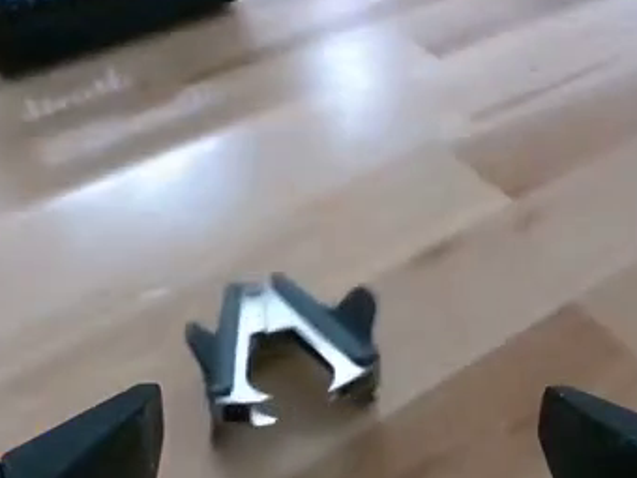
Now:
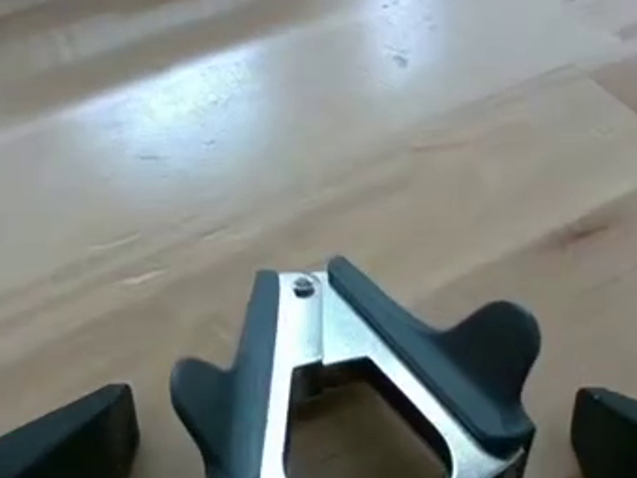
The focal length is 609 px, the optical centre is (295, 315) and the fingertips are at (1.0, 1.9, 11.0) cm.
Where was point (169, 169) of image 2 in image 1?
[163, 221]
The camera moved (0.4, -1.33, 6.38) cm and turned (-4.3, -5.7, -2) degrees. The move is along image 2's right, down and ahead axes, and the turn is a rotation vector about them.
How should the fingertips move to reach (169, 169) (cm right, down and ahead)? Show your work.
In image 1: (163, 221)
Lens distortion: small
Without the rotation = (163, 221) rotated by (4.3, 5.7, 2) degrees = (228, 172)
Shift in x = 228 - 169 = 59 px
Pixels from centre = 228 - 295 = -67 px
Depth = (focal length · move right - pixels from centre · move ahead) / shift = (609 · 0.4 - (-67) · 6.38) / 59 = (243.6 - (-427.46)) / 59 = 671.06 / 59 = 11.4 cm
Right of the camera = (x - centre x) · depth / focal length = (169 - 295) · 11.4 / 609 = -2.4 cm
Down from the camera = (y - centre y) · depth / focal length = (169 - 315) · 11.4 / 609 = -2.7 cm
From the fingertips = (right, down, depth) - fingertips = (-2.4, -2.7, 11.4) - (1.0, 1.9, 11.0) = (-3.4, -4.6, 0.4) cm
Between the fingers? no
